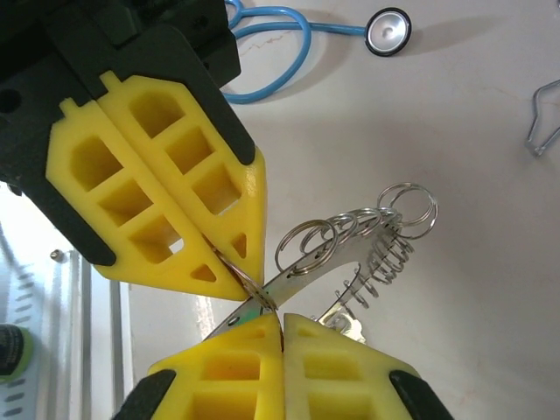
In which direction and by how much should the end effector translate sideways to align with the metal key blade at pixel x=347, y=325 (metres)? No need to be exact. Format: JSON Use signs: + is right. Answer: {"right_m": 0.05}
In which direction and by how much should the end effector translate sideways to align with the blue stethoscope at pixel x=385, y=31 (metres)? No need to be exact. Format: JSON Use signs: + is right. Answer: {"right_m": 0.10}
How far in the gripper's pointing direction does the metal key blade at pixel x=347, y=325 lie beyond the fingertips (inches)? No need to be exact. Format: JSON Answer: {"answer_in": 5}
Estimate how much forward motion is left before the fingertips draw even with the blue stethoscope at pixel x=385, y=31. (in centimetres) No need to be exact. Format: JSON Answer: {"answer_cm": 32}
